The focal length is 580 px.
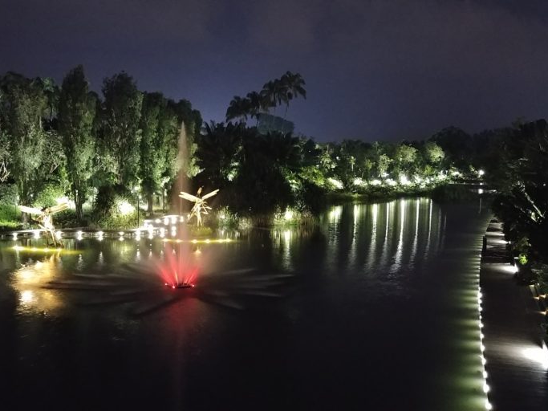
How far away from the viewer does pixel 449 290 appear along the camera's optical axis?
1428 cm

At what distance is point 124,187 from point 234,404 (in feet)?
71.8

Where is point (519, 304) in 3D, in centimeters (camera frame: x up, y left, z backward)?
(-192, -474, -1144)

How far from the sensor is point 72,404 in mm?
7179

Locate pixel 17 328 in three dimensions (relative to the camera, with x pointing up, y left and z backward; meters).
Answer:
(-2.24, 4.67, -10.25)

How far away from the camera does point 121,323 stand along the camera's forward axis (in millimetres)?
10856

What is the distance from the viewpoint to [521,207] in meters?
15.0

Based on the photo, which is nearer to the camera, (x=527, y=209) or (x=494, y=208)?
(x=527, y=209)

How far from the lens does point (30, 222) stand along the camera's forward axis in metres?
26.4

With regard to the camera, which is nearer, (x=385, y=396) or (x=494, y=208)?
(x=385, y=396)

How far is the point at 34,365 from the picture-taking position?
27.7ft

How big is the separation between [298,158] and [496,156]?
959 centimetres

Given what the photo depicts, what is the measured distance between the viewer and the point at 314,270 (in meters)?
16.7

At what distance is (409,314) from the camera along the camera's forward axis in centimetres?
1188

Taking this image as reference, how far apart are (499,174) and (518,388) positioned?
824 inches

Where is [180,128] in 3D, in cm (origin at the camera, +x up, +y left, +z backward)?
(480, 583, -3548)

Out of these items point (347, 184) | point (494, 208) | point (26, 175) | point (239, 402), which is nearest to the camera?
point (239, 402)

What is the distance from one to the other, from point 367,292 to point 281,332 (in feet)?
13.0

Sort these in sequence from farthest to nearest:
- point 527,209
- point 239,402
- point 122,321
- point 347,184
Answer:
point 347,184 > point 527,209 > point 122,321 > point 239,402

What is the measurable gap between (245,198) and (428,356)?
1848cm

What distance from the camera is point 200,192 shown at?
94.2 ft

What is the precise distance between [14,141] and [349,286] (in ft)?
57.8

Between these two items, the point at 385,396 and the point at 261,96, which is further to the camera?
the point at 261,96
